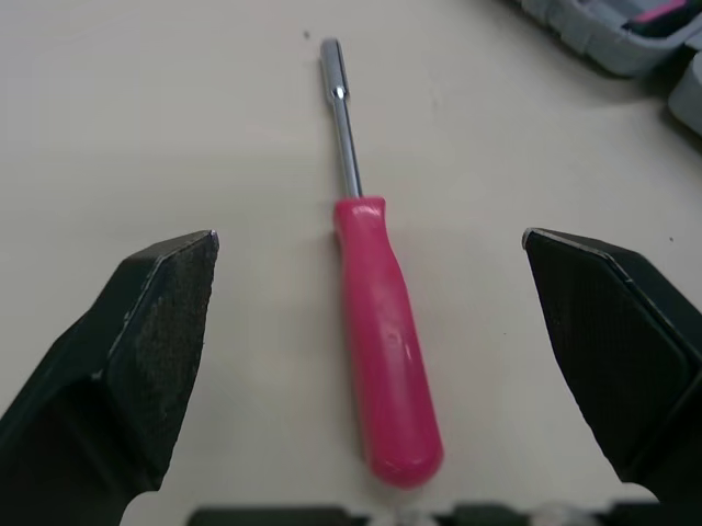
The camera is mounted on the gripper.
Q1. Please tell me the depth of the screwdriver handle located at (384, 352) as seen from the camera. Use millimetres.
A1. It's 127 mm away.

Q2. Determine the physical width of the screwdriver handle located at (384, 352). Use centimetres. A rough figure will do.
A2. I'd estimate 2 cm.

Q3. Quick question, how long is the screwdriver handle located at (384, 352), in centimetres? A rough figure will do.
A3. Maybe 9 cm.

